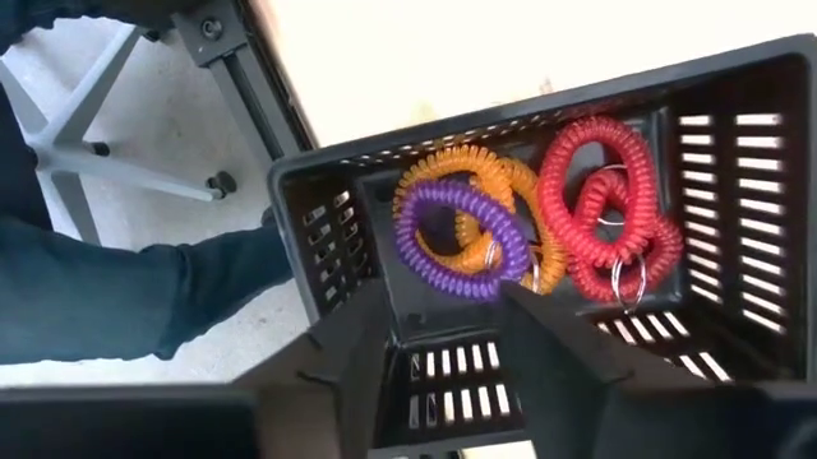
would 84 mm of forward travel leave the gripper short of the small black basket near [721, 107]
no

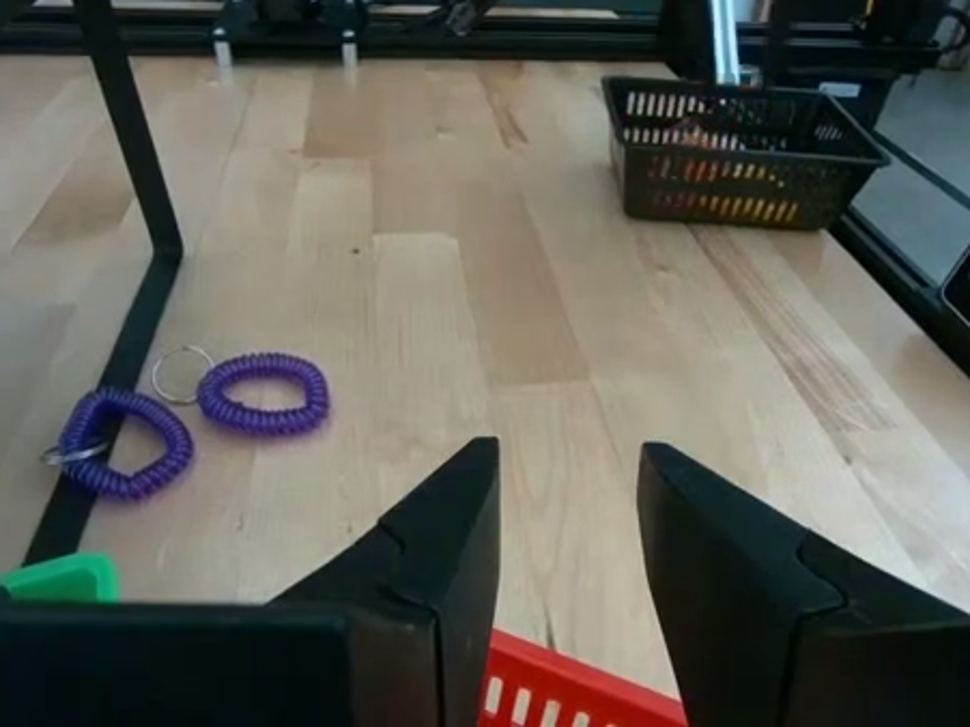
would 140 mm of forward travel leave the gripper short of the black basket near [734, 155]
yes

